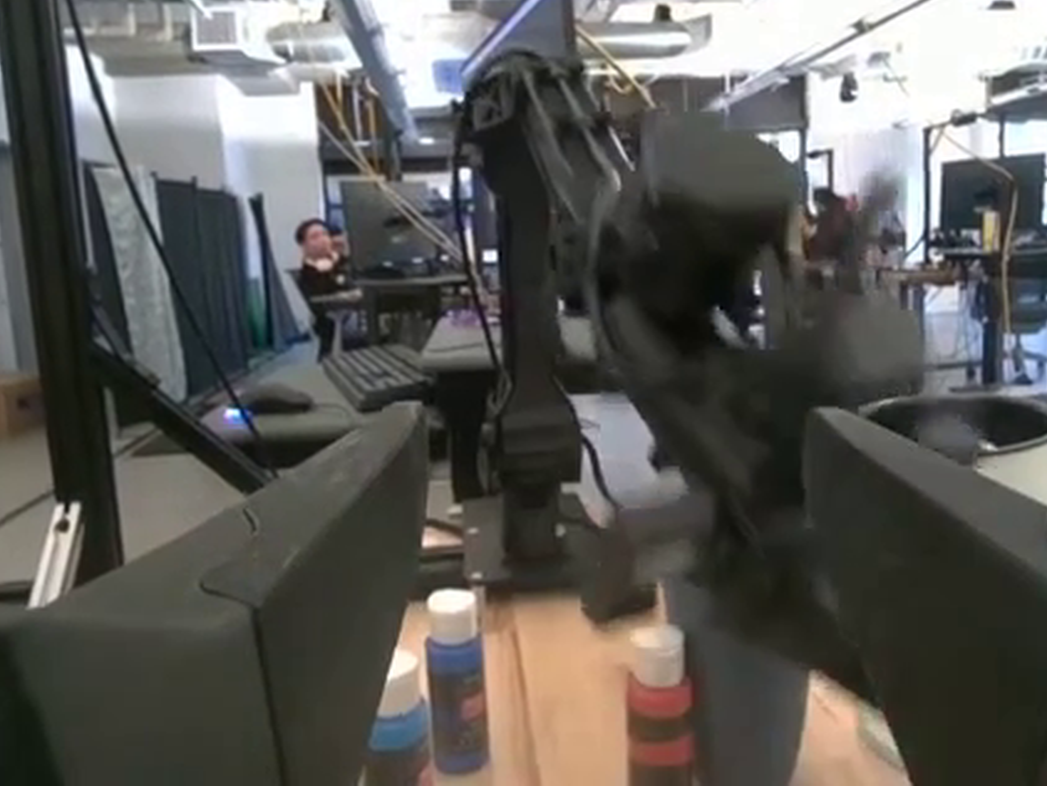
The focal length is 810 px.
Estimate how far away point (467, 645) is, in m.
0.447
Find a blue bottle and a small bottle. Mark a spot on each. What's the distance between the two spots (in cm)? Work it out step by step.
Blue bottle: at (398, 740), depth ≈ 37.9 cm
Small bottle: at (656, 683), depth ≈ 39.8 cm
Gap across the image ≈ 12.6 cm
Depth gap = 39.8 − 37.9 = 1.9 cm
Straight-line distance = √(gap across the image² + depth gap²) = √(12.6² + 1.9²) = 12.7 cm
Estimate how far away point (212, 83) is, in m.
5.207
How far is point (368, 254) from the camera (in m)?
3.776
